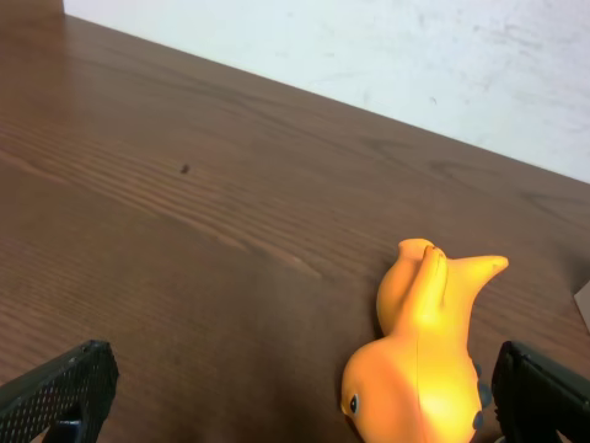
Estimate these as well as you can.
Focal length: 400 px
[request] please estimate depth for the surface at column 39, row 33
Answer in cm. Digits only.
[reply] 55.5
[request] I'd like to know which is nearer the camera: the surface at column 438, row 187 or the surface at column 360, row 64.
[reply] surface at column 438, row 187
[request] From the camera, how far is the surface at column 91, row 395? Answer in cm. Digits only.
[reply] 8.8
[request] Find the distance between the surface at column 322, row 132 and the camera. Answer in cm. Digits only.
[reply] 49.9
[request] From where the camera is, is the surface at column 375, row 42 the more distant one compared to the surface at column 386, row 361? Reply YES or NO.
[reply] YES
